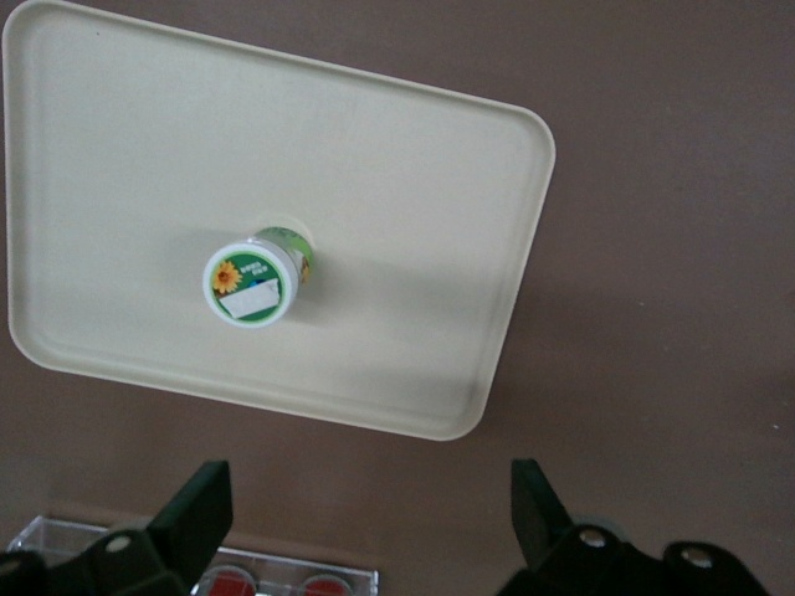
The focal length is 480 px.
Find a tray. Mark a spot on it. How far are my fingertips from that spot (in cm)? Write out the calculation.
Where the fingertips would meet: pixel (373, 463), depth ≈ 15.5 cm
Tray: pixel (410, 211), depth ≈ 36.1 cm
Ahead = object depth − fingertip depth = 36.1 − 15.5 = 20.6 cm
Right of the fingertips ≈ 1.5 cm
Down from the fingertips ≈ -11.9 cm
Straight-line distance = √(ahead² + right² + down²) = √(20.6² + 1.5² + (-11.9)²) = 23.8 cm
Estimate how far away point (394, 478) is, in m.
0.427
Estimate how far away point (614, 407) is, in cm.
41.1
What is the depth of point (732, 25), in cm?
33.0
